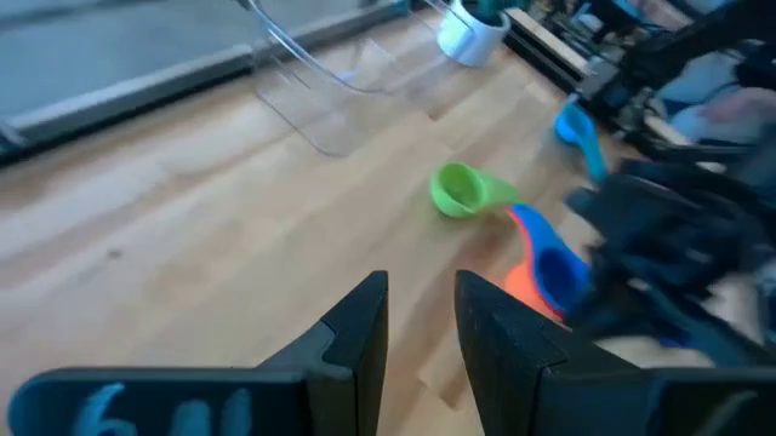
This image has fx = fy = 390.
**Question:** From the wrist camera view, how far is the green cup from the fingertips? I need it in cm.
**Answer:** About 37.5 cm

